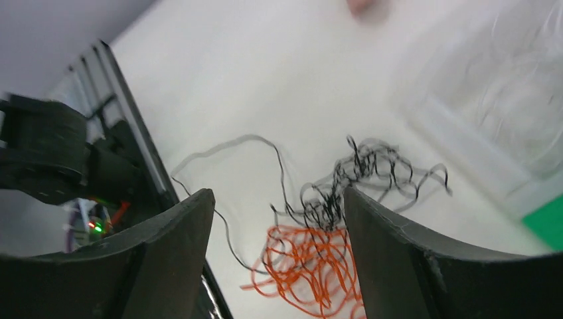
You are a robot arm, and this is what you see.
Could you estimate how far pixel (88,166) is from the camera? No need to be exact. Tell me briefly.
Relative to the camera, pixel (88,166) sits at a depth of 0.30 meters.

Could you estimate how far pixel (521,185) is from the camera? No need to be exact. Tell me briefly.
Relative to the camera, pixel (521,185) sits at a depth of 0.19 meters.

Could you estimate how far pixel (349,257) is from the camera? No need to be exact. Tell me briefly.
Relative to the camera, pixel (349,257) sits at a depth of 0.25 meters.

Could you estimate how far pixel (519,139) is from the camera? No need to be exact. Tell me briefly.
Relative to the camera, pixel (519,139) sits at a depth of 0.23 meters.

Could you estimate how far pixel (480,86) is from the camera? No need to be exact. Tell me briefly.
Relative to the camera, pixel (480,86) sits at a depth of 0.26 meters.

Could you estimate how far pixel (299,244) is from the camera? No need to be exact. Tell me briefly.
Relative to the camera, pixel (299,244) sits at a depth of 0.27 meters.

